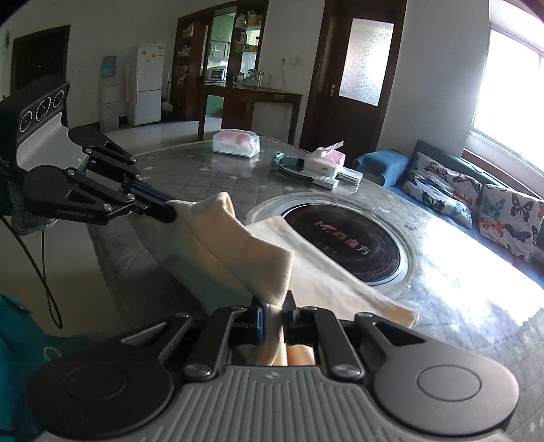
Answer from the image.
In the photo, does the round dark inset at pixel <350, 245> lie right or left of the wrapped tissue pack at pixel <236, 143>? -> right
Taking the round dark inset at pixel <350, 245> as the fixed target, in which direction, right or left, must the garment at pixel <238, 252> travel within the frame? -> right
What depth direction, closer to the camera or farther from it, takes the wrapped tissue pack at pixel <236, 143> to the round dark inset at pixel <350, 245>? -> closer
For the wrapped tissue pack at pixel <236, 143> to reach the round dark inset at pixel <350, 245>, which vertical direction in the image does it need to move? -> down
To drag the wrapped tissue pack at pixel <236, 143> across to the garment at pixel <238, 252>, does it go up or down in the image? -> down
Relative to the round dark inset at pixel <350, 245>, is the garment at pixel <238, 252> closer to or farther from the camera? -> closer
